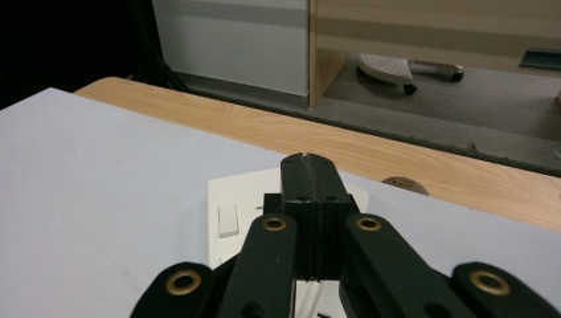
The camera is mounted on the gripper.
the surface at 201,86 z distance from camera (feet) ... 6
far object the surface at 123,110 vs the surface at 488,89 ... surface at 488,89
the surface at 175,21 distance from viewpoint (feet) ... 5
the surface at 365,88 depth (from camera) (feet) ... 6
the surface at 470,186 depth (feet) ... 1
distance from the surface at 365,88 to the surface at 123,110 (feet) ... 5
